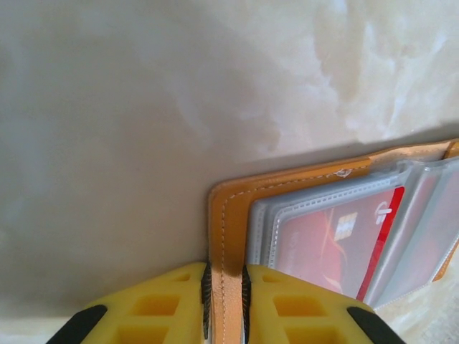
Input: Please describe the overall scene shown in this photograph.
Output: A gripper with yellow fingers is positioned at the edge of an open tan card holder with stitched borders. Clear plastic sleeves inside the holder contain a card with a red strip. The holder rests on a glossy, light-coloured surface with a marbled pattern.
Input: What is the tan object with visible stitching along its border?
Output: A card holder
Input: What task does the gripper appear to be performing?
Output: Grasping a card holder's edge
